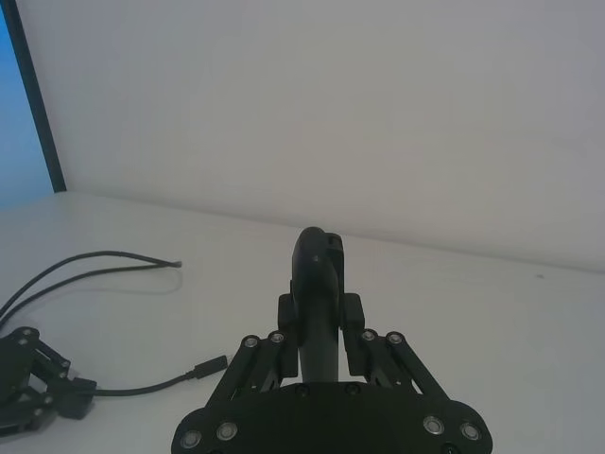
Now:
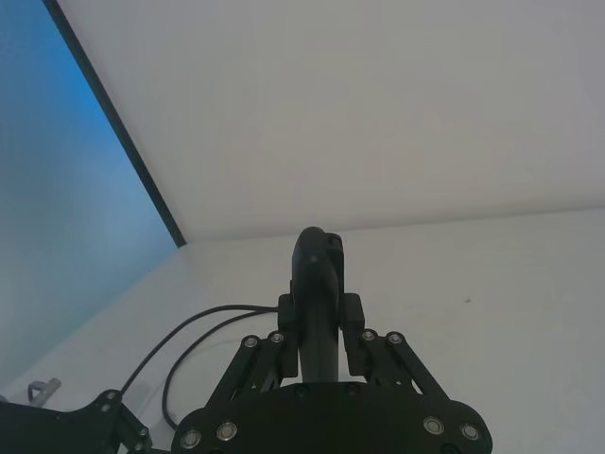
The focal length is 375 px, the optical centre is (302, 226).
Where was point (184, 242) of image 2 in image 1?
[64, 189]
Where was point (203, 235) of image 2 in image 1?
[89, 186]
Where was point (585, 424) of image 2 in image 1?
hidden
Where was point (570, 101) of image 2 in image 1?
[447, 159]
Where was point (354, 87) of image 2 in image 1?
[281, 86]
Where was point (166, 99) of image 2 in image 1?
[87, 31]
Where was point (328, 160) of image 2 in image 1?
[240, 147]
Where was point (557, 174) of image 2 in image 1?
[425, 216]
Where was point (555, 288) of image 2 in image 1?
[398, 304]
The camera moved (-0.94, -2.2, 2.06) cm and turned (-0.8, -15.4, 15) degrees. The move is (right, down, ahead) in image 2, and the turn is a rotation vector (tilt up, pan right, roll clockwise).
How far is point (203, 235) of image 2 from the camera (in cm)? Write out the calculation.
Match in image 1: (89, 186)
Lens distortion: small
Without the rotation = (89, 186) rotated by (0.8, 15.4, -15) degrees = (203, 224)
Disparity in y = 224 − 235 = -11 px
Pixels from centre = 224 − 226 = -2 px
Depth = (focal length × move down − pixels from centre × move ahead) / disparity = (375 × (-2.2) − (-2) × 2.06) / (-11) = (-825 − (-4.12)) / (-11) = -820.88 / (-11) = 74.6 cm
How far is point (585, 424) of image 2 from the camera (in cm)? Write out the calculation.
Match in image 1: hidden, so can't triangulate
Depth ≈ 24.3 cm
